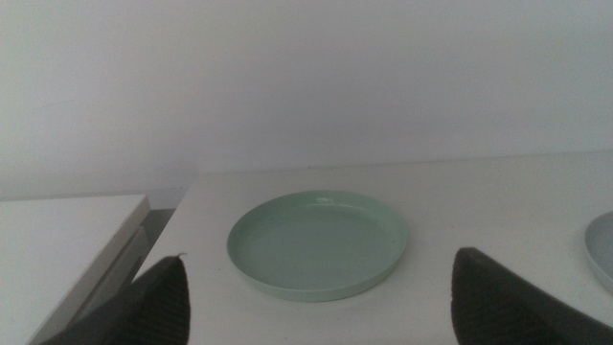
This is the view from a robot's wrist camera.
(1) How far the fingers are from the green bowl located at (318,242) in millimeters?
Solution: Approx. 341 millimetres
